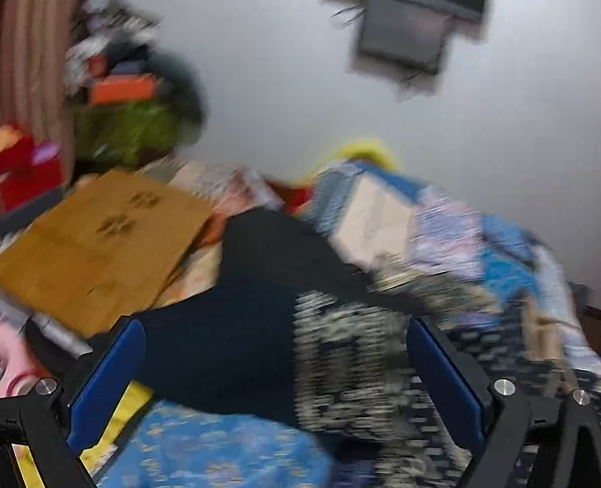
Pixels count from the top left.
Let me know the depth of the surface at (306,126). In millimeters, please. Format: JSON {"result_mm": 1417}
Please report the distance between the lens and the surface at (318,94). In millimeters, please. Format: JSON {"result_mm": 1330}
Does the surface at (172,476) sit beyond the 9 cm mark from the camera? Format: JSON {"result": true}
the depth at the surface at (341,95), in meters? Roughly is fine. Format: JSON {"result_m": 1.31}
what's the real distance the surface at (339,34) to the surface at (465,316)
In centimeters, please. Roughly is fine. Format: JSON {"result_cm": 128}
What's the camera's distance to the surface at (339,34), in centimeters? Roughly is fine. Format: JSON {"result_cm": 117}
